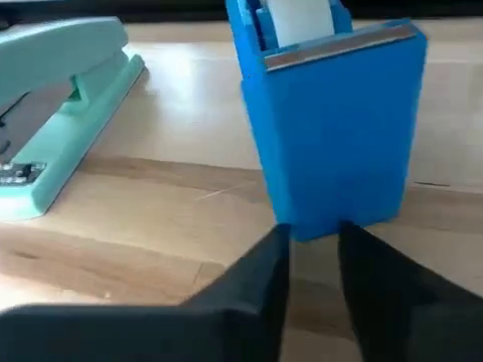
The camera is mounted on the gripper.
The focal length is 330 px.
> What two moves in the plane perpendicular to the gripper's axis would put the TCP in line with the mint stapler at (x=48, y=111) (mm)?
120 millimeters to the left and 34 millimeters up
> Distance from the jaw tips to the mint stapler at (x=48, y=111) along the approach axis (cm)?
~5.4 centimeters
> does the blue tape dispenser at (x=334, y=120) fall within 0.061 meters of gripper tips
yes
